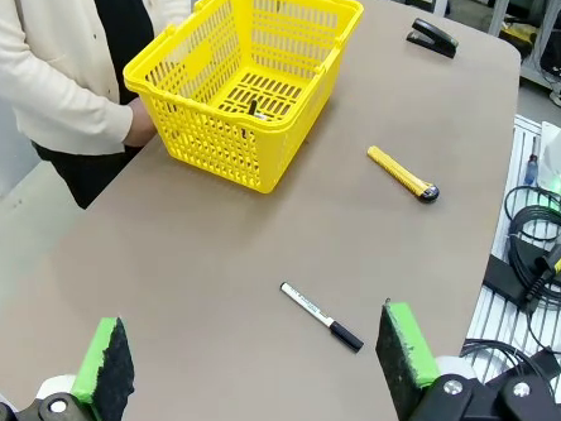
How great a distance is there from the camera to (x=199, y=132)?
2.070 ft

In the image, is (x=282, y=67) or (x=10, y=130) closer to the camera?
(x=282, y=67)

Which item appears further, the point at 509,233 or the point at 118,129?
the point at 509,233

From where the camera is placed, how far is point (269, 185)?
26.83 inches

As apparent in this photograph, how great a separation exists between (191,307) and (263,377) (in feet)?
0.447

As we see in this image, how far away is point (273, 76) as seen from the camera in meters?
0.870

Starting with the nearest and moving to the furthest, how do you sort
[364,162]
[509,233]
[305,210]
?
[305,210] < [364,162] < [509,233]

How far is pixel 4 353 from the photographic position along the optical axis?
53.8 centimetres

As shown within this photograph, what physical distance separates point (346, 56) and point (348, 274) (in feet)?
1.675

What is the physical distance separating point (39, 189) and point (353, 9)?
1.645 m

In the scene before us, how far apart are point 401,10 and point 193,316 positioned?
905 mm

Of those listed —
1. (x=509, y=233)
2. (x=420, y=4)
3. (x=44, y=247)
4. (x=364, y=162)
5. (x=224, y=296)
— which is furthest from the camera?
(x=420, y=4)

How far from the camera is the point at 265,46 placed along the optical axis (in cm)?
84.2

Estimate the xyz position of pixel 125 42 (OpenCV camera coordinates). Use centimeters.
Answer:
(-26.4, -28.9, 71.8)

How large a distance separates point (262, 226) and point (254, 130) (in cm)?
18.0

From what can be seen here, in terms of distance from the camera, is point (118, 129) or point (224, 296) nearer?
point (224, 296)

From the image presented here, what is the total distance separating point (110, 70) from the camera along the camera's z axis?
721mm

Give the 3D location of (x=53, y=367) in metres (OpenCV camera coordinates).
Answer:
(-0.298, 0.216, 0.537)

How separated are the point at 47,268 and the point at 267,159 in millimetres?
365

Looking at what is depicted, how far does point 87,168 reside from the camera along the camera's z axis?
0.870 metres

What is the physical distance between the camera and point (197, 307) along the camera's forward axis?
1.976 feet

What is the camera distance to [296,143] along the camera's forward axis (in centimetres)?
68.8

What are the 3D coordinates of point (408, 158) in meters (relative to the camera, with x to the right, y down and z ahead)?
(0.223, -0.087, 0.770)
